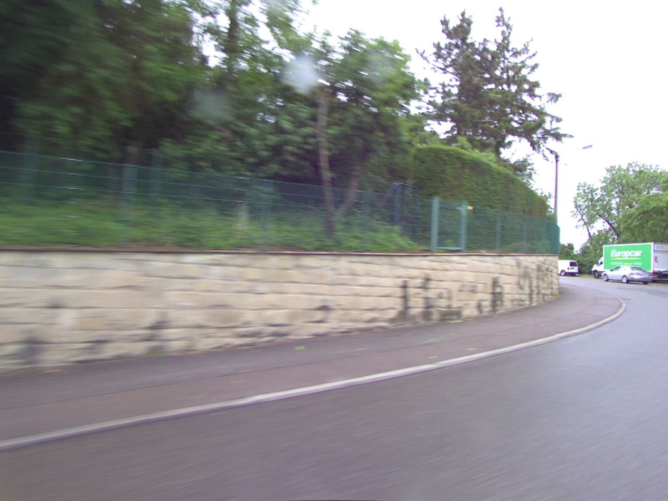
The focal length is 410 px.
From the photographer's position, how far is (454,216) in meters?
11.6

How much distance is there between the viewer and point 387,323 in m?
8.99

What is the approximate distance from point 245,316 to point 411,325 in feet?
12.6

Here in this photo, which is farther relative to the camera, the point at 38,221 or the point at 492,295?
the point at 492,295

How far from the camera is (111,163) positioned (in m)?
9.81

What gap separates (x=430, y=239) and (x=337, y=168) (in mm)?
3170

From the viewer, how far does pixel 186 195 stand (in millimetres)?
9101

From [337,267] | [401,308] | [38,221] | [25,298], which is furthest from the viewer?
[401,308]

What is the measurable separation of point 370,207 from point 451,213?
2.31 meters

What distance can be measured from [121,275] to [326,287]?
143 inches

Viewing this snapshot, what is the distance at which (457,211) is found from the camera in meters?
11.7

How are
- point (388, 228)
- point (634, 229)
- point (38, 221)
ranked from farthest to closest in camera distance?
point (634, 229) → point (388, 228) → point (38, 221)

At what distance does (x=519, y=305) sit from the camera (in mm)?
12699

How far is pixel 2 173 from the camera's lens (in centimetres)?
833

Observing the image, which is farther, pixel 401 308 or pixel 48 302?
pixel 401 308

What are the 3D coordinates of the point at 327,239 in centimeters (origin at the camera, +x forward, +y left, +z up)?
(871, 12, 22)

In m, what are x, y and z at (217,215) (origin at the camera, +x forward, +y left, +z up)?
(8.37, 2.37, 0.68)

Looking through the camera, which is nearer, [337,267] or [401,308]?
[337,267]

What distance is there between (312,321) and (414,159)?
6.22 m

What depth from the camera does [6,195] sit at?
279 inches

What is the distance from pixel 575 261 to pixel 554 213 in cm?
3578

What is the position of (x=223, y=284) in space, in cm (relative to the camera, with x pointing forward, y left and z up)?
(709, 189, -57)

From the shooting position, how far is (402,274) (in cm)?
944
